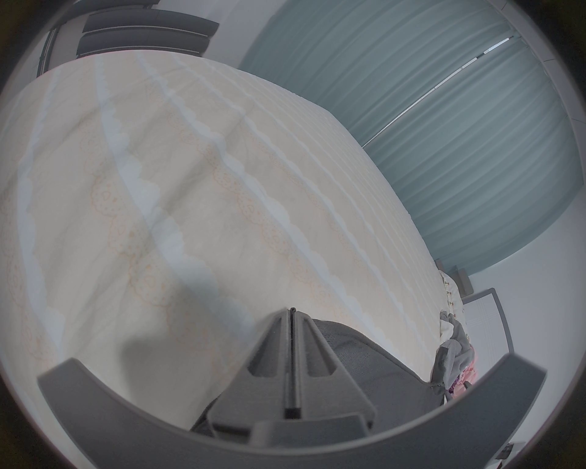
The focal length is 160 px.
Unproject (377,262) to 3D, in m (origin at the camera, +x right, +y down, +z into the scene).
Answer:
(0.128, 0.041, 0.218)

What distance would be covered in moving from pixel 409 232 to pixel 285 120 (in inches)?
24.70

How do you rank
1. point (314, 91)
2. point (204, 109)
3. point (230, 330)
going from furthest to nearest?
point (314, 91), point (204, 109), point (230, 330)

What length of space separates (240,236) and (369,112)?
138.0 cm

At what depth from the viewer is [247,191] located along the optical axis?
0.398 ft

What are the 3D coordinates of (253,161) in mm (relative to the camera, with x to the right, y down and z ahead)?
(-38, -71, 144)

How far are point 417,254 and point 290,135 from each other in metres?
0.61

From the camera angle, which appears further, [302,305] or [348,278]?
[348,278]

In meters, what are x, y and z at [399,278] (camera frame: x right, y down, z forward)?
(0.203, 0.082, 0.258)

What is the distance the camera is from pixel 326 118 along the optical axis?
62.0 cm

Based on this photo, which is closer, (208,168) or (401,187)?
(208,168)

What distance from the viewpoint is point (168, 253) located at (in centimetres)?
6.8

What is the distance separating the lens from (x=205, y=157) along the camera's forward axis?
109mm

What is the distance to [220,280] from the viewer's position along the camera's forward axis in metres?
0.08

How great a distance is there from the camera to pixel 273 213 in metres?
0.13

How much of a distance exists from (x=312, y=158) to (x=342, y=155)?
20.7 cm

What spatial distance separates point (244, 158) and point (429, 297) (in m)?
0.63

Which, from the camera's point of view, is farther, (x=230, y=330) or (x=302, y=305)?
(x=302, y=305)

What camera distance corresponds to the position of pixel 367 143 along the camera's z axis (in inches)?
41.28

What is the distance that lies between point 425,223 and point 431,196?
0.717ft

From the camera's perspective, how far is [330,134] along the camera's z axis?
458 millimetres

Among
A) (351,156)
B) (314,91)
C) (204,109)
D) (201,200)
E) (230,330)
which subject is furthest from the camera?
(314,91)

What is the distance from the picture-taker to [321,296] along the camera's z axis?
121 millimetres
